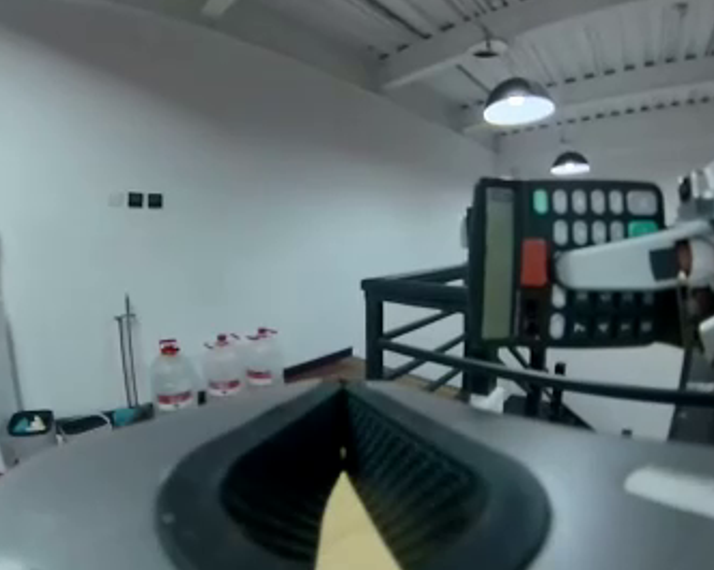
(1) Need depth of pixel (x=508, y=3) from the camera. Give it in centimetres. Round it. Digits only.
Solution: 190
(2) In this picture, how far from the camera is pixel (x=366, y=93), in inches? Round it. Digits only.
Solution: 115
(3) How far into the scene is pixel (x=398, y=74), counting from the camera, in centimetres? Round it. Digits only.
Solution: 279
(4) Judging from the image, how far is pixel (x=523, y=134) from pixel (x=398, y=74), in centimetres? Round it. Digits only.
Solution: 401
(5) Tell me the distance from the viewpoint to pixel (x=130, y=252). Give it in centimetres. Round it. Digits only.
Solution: 160
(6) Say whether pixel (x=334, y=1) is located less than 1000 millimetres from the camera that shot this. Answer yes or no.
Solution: No.
